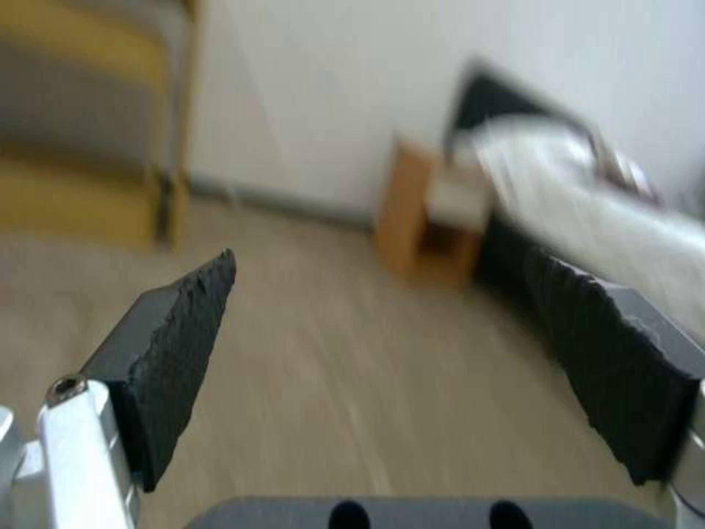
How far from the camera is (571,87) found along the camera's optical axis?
7.023 ft

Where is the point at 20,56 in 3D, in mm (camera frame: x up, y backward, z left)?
(504, -1158, 1073)

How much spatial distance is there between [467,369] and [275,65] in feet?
3.85

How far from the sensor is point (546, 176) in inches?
57.64

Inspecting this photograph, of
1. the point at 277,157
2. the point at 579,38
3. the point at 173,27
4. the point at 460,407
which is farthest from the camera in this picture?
the point at 579,38

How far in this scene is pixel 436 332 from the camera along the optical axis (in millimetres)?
1348

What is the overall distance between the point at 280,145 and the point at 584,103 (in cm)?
190.1

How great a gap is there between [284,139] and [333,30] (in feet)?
1.33

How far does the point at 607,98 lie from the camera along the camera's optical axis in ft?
7.46

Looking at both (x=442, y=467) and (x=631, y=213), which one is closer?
(x=442, y=467)

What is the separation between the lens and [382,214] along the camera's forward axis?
1.65 m

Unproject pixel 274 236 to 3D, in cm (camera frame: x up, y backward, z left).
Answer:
(8.5, -149.2, 32.7)

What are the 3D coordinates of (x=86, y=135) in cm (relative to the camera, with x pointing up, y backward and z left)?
(35.2, -129.8, 97.2)

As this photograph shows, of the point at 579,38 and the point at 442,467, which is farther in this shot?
the point at 579,38

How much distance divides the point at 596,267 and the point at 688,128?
91.57 inches

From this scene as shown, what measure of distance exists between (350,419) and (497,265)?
1.08 m

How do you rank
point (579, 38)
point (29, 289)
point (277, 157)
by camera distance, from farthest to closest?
point (579, 38)
point (277, 157)
point (29, 289)

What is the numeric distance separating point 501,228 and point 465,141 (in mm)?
482

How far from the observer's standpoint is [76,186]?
1.01 metres

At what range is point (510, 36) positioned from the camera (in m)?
1.87

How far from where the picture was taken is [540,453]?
1.00 meters

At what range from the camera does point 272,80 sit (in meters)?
1.51

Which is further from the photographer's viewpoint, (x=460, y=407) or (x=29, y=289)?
(x=460, y=407)
